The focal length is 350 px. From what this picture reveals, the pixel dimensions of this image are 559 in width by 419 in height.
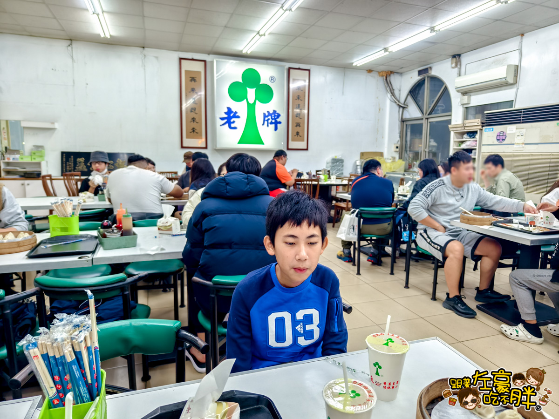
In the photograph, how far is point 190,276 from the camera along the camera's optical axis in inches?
89.4

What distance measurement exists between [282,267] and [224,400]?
0.49 metres

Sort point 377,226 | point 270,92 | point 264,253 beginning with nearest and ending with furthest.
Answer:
point 264,253, point 377,226, point 270,92

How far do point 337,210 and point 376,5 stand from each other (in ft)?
11.9

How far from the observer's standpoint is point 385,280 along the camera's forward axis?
3.83 m

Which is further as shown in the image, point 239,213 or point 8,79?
point 8,79

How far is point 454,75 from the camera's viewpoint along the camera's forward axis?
7371mm

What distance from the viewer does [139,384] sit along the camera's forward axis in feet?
6.68

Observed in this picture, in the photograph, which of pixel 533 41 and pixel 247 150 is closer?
pixel 533 41

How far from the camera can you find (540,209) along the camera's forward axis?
2967 millimetres

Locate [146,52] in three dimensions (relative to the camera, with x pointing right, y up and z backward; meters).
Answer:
(-2.73, 3.23, -7.15)

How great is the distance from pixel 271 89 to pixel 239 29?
6.44 ft

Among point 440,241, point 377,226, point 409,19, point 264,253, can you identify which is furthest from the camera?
point 409,19

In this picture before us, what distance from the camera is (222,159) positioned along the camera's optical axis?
26.1 ft

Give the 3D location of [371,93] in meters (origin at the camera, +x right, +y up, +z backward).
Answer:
(2.38, 3.00, -8.99)

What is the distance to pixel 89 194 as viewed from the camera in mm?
4281

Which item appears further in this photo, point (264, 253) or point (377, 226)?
point (377, 226)

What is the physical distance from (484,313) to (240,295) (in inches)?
107

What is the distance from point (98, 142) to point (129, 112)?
0.88 metres

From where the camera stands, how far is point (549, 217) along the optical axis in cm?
272

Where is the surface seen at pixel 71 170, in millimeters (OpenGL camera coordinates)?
(-4124, 779, -6855)

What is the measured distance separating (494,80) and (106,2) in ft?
21.2

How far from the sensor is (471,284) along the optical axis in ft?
12.2
